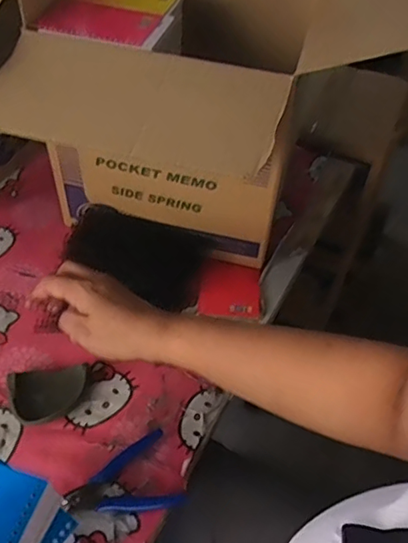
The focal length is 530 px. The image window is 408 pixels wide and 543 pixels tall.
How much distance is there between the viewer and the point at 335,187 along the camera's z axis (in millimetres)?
893

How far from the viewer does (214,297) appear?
2.343ft

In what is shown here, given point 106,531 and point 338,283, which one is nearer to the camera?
point 106,531

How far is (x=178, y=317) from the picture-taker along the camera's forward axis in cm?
46.8

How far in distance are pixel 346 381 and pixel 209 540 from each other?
10.35 inches

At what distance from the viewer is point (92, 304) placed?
467mm

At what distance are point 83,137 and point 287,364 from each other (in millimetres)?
281

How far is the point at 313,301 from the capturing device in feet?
4.116

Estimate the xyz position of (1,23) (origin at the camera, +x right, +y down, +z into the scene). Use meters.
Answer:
(-0.213, -0.260, 0.567)

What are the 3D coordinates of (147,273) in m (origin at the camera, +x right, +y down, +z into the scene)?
(-0.078, 0.003, 0.728)

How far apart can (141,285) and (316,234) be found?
0.861 ft

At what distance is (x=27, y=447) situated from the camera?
0.573m

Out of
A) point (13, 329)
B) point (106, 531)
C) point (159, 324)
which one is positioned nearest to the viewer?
point (159, 324)

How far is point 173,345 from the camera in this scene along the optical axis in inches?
17.85

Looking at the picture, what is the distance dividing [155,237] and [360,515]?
50.7 centimetres

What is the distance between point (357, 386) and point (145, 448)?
26.7 cm

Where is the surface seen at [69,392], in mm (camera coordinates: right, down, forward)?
(-154, 139, 603)

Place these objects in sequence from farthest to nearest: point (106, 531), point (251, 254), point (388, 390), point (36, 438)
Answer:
point (251, 254)
point (36, 438)
point (106, 531)
point (388, 390)

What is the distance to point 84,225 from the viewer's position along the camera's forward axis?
71.7 cm

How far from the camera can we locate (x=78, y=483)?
55.8cm

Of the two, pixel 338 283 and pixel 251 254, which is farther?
pixel 338 283

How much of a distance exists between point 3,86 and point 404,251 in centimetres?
153.4

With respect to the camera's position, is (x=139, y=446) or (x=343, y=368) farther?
(x=139, y=446)
